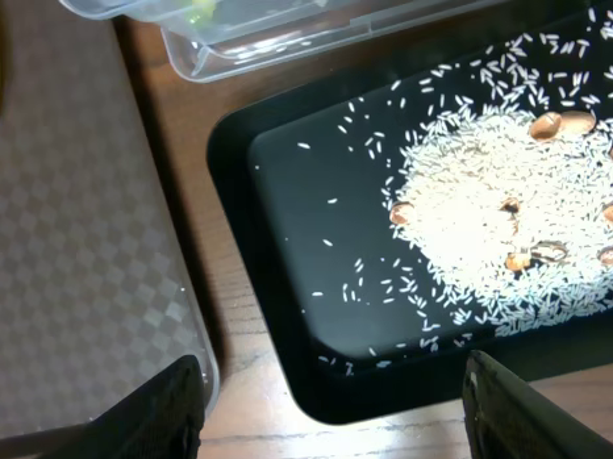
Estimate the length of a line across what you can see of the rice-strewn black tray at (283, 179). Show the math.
True span ≈ 19.6 cm
Opposite edges: (462, 28), (541, 377)
Apparent span = sqrt((541 - 462)^2 + (377 - 28)^2) = 358 px
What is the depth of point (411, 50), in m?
0.242
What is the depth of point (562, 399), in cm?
26.4
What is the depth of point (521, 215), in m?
0.245
